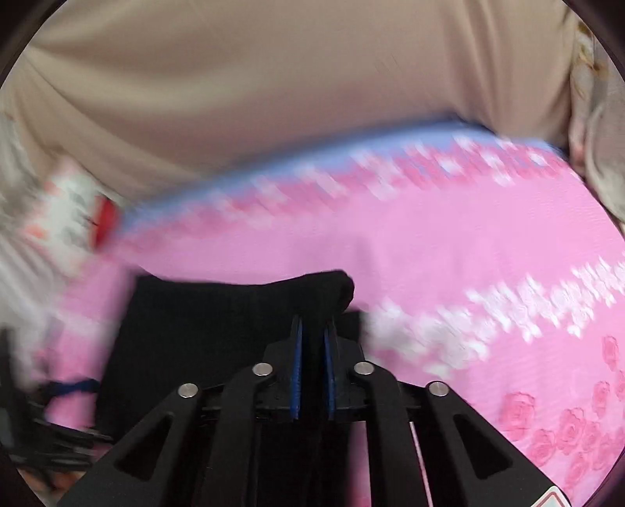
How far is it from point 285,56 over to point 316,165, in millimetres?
Approx. 195 millimetres.
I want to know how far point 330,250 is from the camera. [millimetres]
Approx. 248 millimetres.
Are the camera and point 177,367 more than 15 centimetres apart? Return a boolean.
True
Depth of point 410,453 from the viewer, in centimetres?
Approx. 4.2 centimetres.
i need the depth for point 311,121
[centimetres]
Approx. 37.6 centimetres.
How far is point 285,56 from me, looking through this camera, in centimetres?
Approx. 25.0 centimetres.
